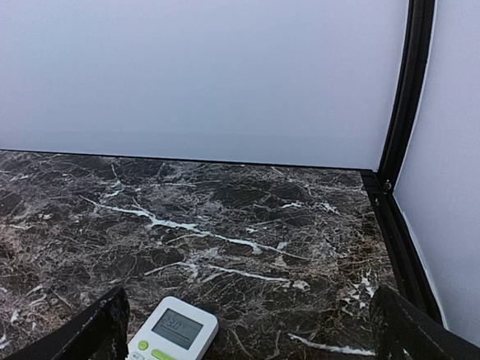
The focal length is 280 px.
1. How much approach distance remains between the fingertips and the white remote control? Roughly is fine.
roughly 6 centimeters
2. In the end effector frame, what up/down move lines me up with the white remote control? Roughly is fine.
down by 12 centimeters
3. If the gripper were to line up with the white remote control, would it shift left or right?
left
